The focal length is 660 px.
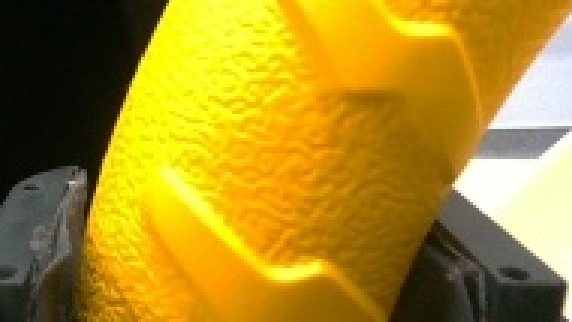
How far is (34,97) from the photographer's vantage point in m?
1.217

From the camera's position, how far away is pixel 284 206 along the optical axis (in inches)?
2.57

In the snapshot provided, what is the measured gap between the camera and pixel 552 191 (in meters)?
0.234

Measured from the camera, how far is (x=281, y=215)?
0.065 metres

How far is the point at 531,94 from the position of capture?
1.716 metres

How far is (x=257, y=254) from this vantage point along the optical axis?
0.065 meters
